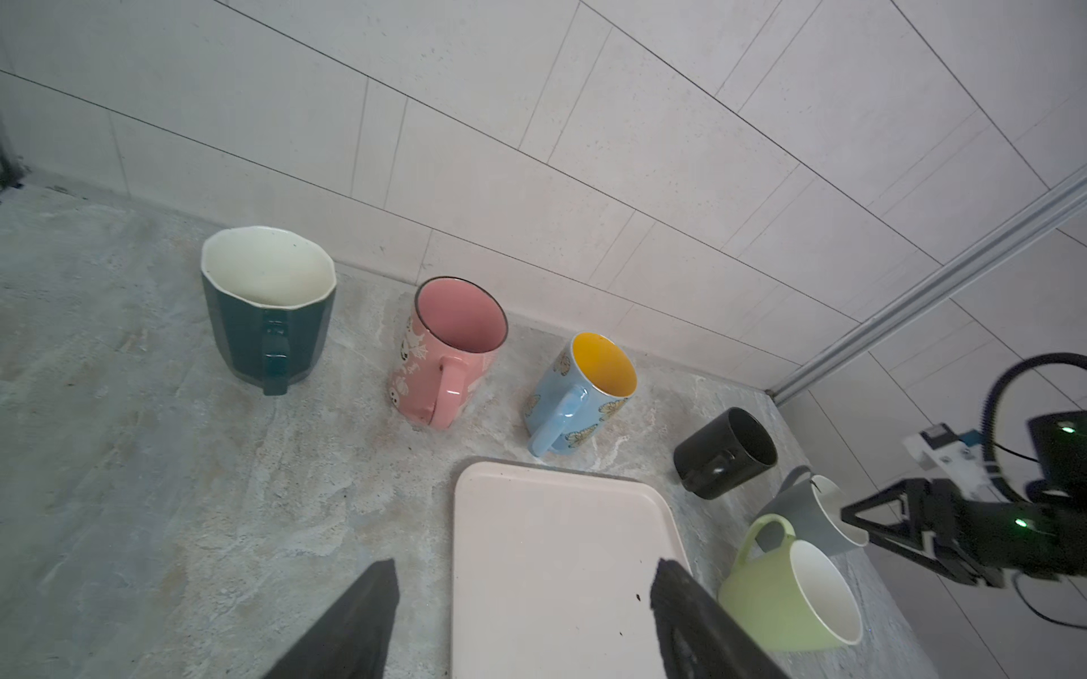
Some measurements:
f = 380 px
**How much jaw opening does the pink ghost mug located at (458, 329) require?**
3.1 in

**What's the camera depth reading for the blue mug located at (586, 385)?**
14.4 in

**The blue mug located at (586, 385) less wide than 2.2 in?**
no

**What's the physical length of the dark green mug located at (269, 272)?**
5.1 in

